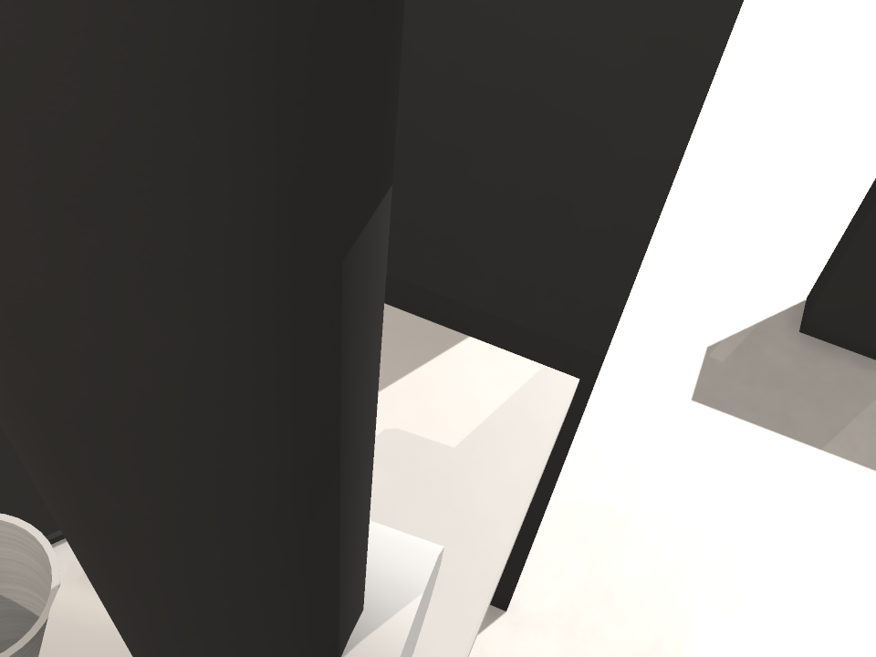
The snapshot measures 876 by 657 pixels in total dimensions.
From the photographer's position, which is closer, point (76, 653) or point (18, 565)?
point (76, 653)

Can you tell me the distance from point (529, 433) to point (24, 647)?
0.326 meters

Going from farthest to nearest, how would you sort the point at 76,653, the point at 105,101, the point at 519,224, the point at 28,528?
1. the point at 519,224
2. the point at 28,528
3. the point at 76,653
4. the point at 105,101

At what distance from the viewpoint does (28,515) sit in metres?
0.554

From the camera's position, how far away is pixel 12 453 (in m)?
0.577

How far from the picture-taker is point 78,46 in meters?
0.104

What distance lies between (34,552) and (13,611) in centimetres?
6.1

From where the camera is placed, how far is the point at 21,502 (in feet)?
1.831

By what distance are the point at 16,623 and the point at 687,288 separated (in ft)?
4.406

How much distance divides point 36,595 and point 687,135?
19.84 inches

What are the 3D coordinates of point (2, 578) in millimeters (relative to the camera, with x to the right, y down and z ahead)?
(-193, 111, 464)

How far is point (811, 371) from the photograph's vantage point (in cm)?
159.2

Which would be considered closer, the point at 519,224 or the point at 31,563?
the point at 31,563

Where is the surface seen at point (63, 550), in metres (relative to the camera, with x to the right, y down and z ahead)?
(-0.197, 0.117, 0.552)

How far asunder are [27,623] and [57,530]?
2.73 inches

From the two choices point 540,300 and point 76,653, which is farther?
point 540,300

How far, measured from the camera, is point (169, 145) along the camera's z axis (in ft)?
0.389

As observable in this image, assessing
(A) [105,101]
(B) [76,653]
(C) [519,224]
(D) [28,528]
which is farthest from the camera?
(C) [519,224]

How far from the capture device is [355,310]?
0.178 meters

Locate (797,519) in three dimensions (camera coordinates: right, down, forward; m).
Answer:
(0.484, 0.257, 1.411)

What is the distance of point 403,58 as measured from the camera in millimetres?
772

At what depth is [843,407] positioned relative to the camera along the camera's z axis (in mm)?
1553

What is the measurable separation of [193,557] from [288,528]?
0.066 ft
